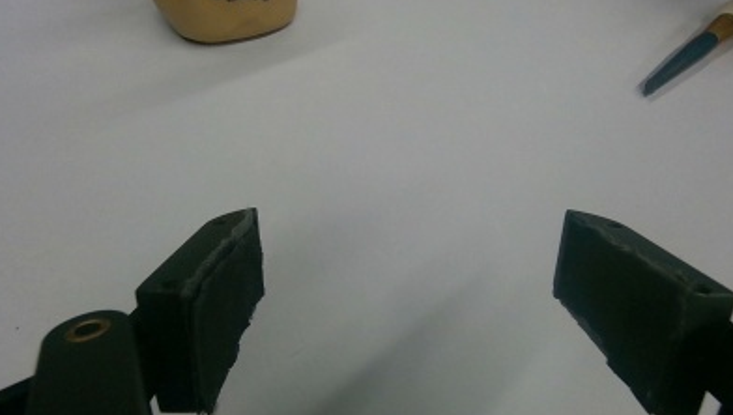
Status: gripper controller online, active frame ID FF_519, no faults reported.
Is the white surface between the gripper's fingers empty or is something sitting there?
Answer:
It is empty
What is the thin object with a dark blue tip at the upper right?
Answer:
Looks like a paintbrush
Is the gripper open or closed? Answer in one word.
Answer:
Open
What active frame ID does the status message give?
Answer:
FF_519
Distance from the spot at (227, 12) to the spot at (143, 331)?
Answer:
211 millimeters
